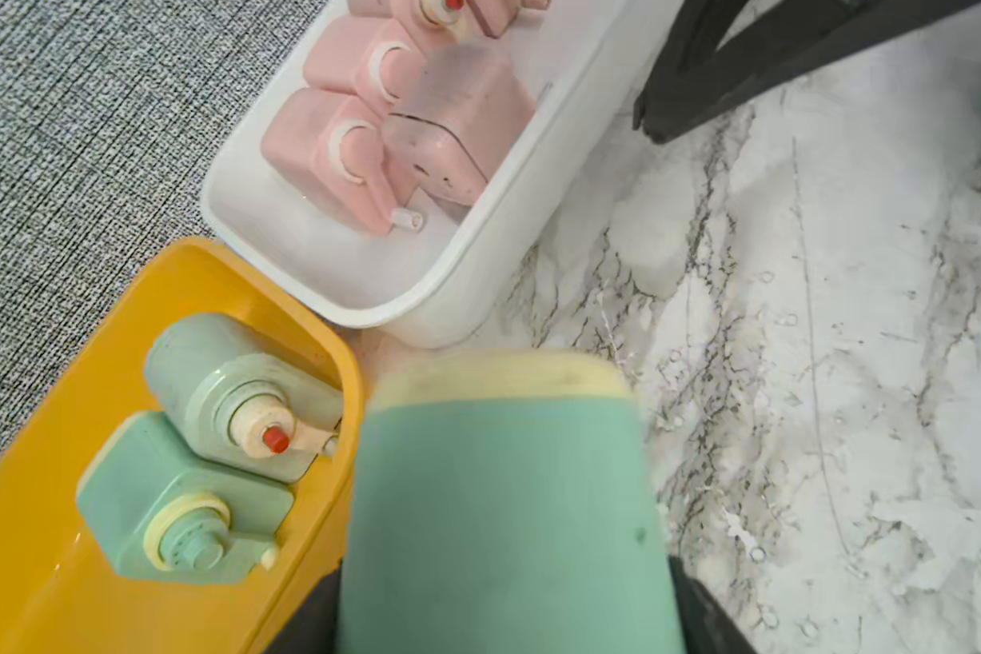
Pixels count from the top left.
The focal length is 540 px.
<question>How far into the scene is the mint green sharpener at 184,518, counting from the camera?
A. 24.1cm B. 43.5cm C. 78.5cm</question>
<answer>A</answer>
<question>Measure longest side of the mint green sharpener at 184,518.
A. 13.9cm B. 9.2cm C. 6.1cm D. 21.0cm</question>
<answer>B</answer>
